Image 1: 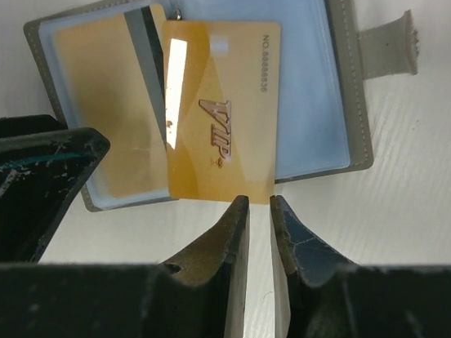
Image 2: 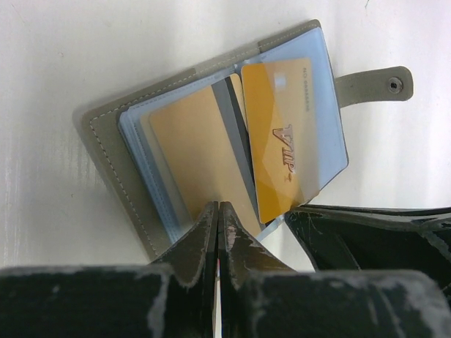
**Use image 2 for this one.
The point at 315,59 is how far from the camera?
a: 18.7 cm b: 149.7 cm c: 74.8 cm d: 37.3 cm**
a: 18.7 cm

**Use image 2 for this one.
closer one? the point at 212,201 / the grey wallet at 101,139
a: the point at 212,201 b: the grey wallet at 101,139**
b: the grey wallet at 101,139

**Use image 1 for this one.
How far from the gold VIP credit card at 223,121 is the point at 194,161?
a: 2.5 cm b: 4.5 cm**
a: 2.5 cm

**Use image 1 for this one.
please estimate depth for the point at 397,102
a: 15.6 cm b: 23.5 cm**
a: 15.6 cm

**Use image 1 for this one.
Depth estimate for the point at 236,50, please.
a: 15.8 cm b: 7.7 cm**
a: 15.8 cm

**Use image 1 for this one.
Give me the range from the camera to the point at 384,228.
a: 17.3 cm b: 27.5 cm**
a: 17.3 cm

